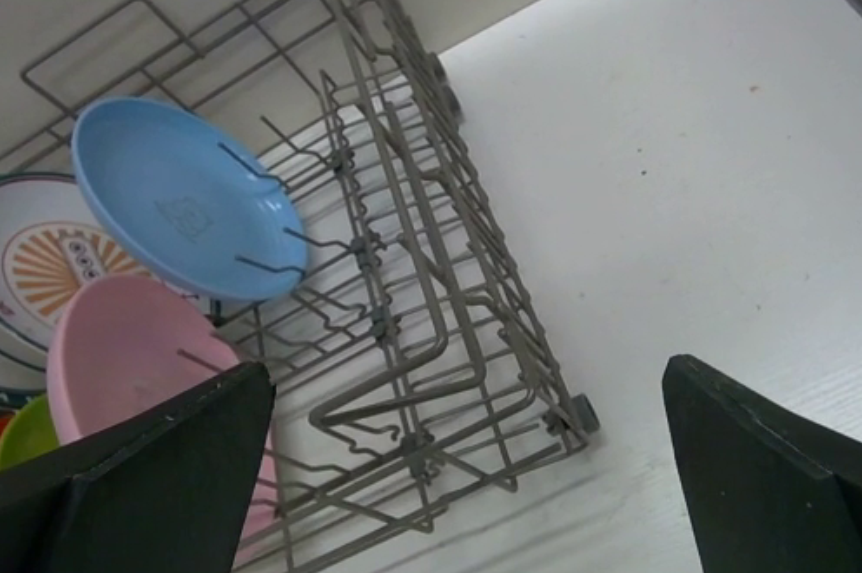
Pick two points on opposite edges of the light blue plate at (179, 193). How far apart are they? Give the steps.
True size ≈ 19.3 cm
Opposite edges: (80, 115), (293, 285)
Size in the image = √((293 − 80)² + (285 − 115)²) = 273 px
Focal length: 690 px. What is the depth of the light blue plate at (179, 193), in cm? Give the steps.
Depth = focal length × true size / size in the image = 690 × 19.3 / 273 = 48.8 cm
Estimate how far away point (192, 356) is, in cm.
47.4
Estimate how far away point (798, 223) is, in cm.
47.8
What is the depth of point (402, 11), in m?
0.60
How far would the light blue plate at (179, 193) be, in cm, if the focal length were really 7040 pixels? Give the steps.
Depth = focal length × true size / size in the image = 7040 × 19.3 / 273 = 497.7 cm
